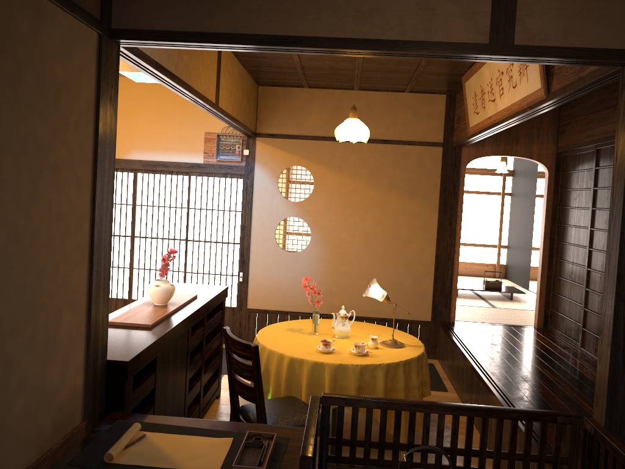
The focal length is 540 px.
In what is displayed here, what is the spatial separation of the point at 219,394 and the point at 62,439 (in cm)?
260

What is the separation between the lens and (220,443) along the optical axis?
7.18ft

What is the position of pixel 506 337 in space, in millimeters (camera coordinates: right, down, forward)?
(2032, 1242, 5672)

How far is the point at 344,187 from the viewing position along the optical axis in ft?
20.5

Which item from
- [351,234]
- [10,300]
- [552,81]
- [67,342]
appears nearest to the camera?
[10,300]

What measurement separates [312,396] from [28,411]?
3.59 feet

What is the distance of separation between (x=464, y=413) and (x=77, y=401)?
166 cm

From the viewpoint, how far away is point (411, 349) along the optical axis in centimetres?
408

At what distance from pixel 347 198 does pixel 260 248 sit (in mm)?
1170

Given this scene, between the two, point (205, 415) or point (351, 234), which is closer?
point (205, 415)

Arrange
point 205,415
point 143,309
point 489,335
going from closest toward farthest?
point 143,309 → point 205,415 → point 489,335

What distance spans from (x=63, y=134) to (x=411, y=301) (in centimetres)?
483

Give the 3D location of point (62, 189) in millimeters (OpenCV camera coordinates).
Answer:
(-969, -113, 2098)

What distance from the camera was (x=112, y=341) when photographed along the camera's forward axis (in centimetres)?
287

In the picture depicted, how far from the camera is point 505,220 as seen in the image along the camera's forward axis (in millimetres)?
14470

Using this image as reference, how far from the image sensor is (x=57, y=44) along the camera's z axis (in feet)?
6.55

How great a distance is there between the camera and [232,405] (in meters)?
3.39

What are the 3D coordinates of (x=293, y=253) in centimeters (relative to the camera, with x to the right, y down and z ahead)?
(-22, 41, 630)

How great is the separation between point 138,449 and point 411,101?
16.3 feet

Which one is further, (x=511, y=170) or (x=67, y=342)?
(x=511, y=170)

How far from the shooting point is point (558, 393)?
159 inches

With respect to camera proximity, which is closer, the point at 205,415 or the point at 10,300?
the point at 10,300

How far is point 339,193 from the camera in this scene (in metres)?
6.24
